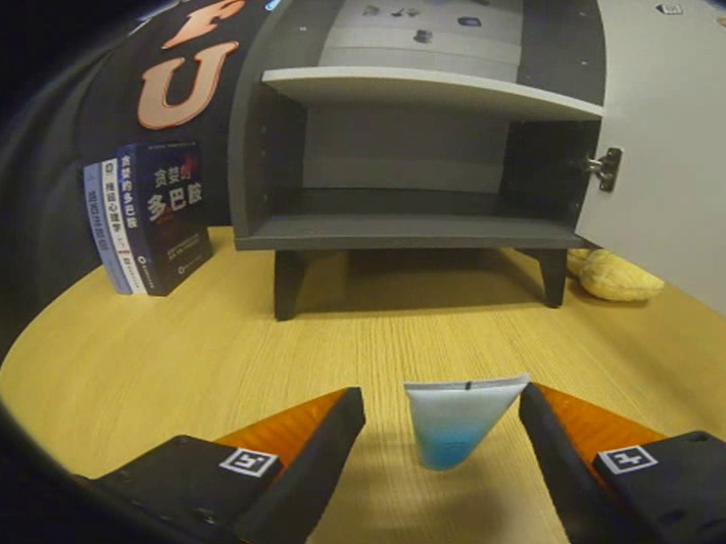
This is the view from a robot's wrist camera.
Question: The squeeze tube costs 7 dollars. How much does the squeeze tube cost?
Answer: 7 dollars

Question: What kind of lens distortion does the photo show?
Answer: Wide-angle fisheye distortion

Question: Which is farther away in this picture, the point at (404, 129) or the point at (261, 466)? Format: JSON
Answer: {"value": "point at (404, 129)"}

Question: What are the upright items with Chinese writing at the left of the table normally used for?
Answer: Reading

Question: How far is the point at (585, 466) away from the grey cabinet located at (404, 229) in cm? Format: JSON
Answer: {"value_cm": 25.6}

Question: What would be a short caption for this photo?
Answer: Robot gripper facing an open cabinet

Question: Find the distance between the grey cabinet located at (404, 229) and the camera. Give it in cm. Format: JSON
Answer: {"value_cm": 29.2}

